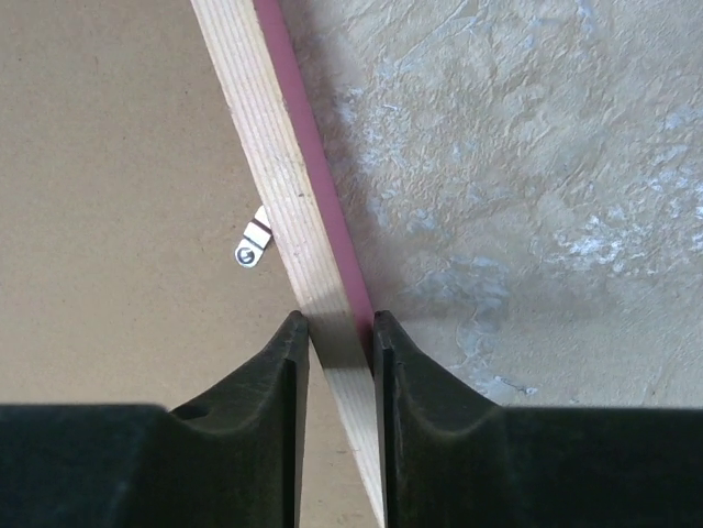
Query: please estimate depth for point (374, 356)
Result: 14.0 cm
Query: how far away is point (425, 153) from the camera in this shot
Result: 13.5 cm
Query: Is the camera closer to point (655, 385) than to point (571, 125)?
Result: no
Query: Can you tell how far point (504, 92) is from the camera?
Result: 12.5 cm
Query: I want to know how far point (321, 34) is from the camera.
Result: 12.9 cm
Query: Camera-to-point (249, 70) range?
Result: 12.2 cm
